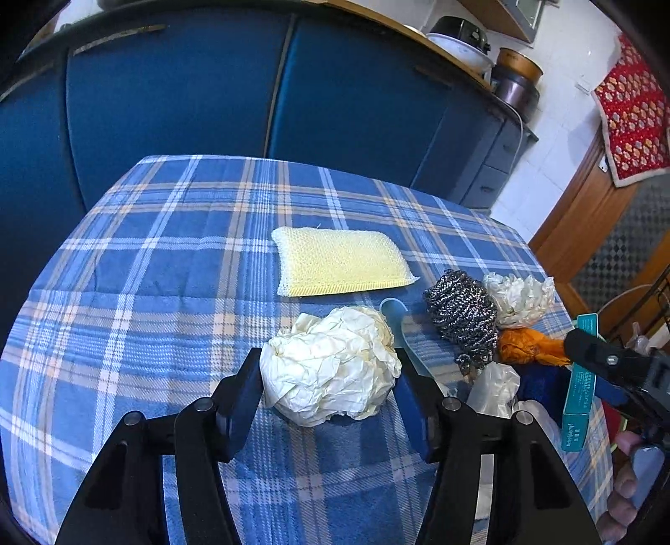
Who is nearer to the camera, the crumpled paper ball at 331,365 or the steel scourer at 461,312? -> The crumpled paper ball
In this image, is the yellow sponge at 341,260 over 38 centimetres away from the camera? -> Nope
Am I right that point 253,406 is closer to the camera than the bench at 147,273, or not? -> Yep
What's the depth to the orange scrap at 530,346? Round it. Spell it out. -> Fourteen centimetres
How big is the depth gap between point 426,151 and point 311,271? Round it. Spell it out. -> Forty-nine centimetres
